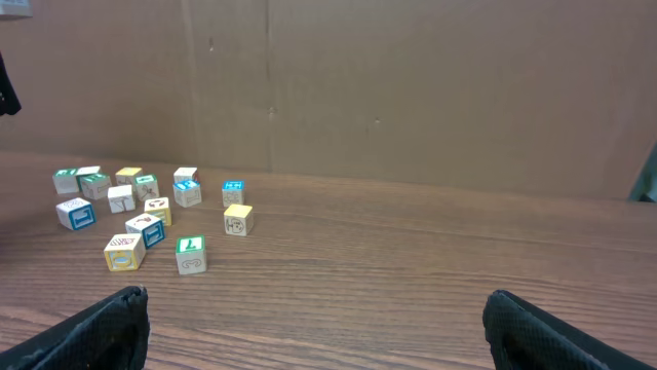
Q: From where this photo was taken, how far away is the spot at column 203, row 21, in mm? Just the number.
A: 547
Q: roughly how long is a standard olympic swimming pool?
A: 50 metres
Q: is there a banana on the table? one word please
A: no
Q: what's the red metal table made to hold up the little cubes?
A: it's not red metal, it's brown and wood-look
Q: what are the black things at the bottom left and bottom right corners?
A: the gripper's fingers
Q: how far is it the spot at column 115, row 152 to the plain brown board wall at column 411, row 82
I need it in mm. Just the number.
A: 595
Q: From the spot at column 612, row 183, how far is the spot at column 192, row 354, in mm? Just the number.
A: 714
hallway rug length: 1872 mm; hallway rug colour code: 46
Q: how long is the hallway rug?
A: 1872 mm
